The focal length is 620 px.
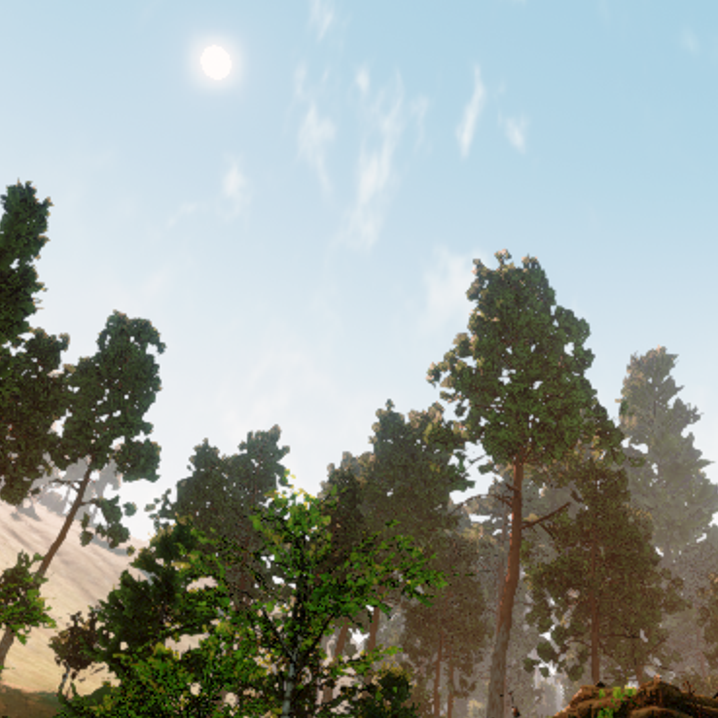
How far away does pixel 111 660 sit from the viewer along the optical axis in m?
29.0

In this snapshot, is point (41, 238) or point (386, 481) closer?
point (41, 238)

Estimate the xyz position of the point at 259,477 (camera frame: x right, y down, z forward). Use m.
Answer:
(-10.44, 12.99, 64.89)

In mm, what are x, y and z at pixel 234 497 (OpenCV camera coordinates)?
(-12741, 14610, 62829)

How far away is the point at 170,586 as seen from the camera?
1217 inches

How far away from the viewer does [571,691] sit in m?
73.5

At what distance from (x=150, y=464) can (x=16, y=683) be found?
1788 cm

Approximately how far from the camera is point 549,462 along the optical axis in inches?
2150

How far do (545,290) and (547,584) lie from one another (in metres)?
29.7

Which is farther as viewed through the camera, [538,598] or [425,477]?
[425,477]

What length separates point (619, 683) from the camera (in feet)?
163

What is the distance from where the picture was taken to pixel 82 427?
1859 inches

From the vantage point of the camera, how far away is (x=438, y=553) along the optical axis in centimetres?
6033

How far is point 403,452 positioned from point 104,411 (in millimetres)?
31460

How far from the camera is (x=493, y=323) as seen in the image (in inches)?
2461

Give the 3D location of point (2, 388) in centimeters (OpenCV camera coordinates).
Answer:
(-2373, 227, 4180)

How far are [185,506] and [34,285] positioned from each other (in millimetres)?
22053

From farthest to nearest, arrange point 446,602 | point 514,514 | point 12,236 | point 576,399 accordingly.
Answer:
point 446,602, point 514,514, point 576,399, point 12,236

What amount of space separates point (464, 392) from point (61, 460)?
35.8m

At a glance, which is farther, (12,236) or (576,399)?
(576,399)

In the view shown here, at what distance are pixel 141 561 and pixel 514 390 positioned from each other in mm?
36124

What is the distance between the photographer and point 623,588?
50791 mm

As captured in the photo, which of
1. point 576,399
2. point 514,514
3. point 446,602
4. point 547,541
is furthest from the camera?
point 547,541
